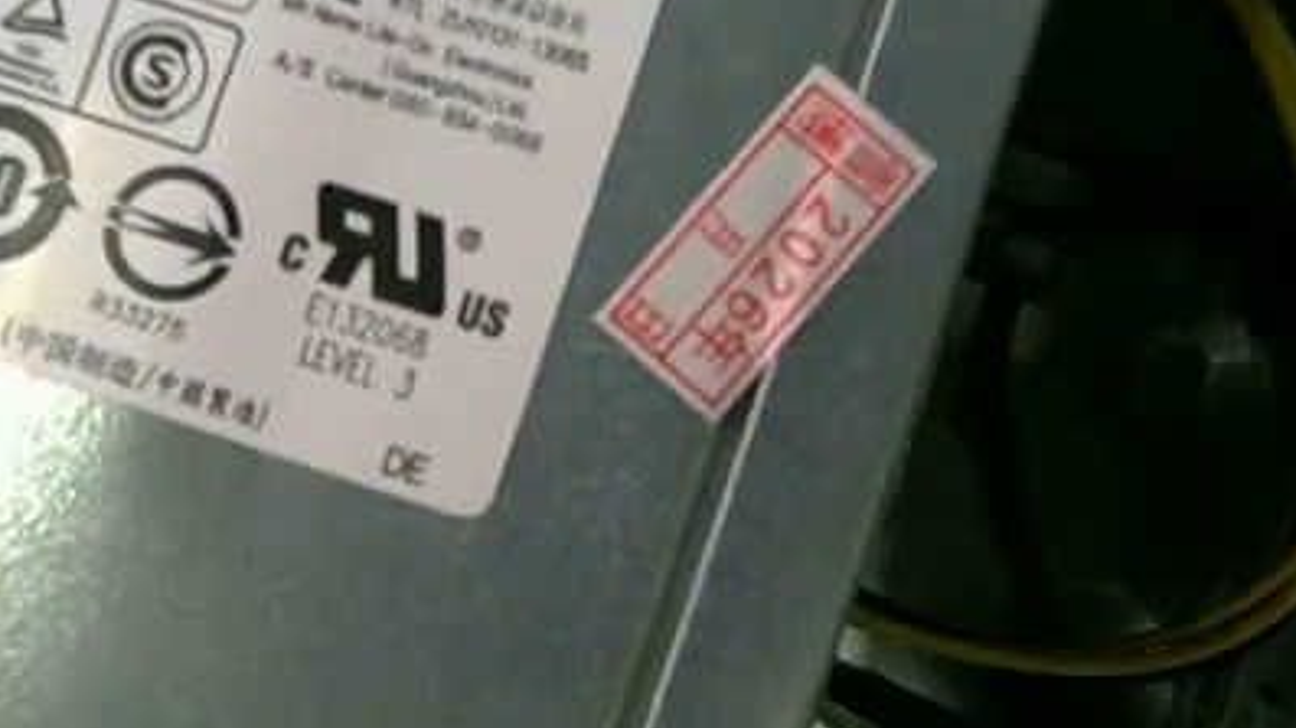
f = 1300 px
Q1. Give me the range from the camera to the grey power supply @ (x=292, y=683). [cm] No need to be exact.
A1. 5 centimetres

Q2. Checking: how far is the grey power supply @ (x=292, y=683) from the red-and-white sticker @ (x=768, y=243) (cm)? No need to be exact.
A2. 3 centimetres

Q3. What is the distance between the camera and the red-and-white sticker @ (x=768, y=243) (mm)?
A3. 56 millimetres

